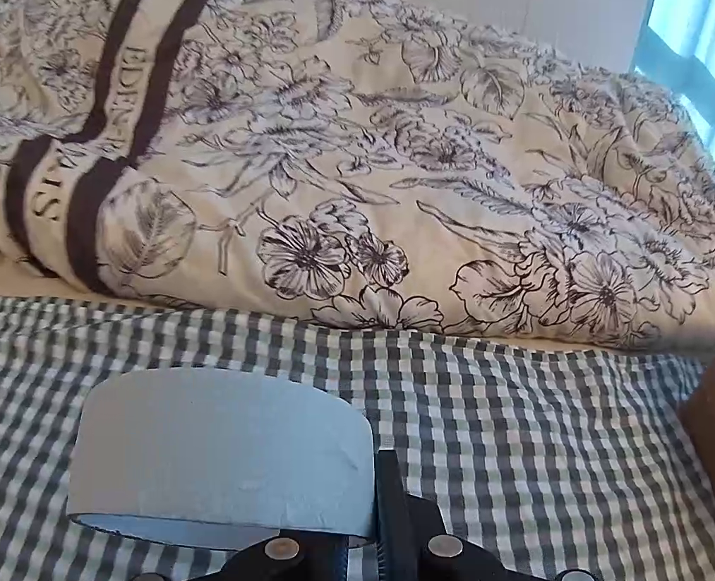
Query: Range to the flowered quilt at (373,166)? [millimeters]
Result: roughly 418 mm
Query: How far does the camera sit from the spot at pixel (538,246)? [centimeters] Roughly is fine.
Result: roughly 36 cm
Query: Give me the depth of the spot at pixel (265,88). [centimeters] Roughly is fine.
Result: roughly 52 cm
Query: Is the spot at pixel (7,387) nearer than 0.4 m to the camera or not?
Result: yes
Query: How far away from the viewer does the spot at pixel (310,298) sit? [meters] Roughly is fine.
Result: roughly 0.33 m
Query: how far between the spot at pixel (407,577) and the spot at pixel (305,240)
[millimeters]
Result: roughly 292 mm
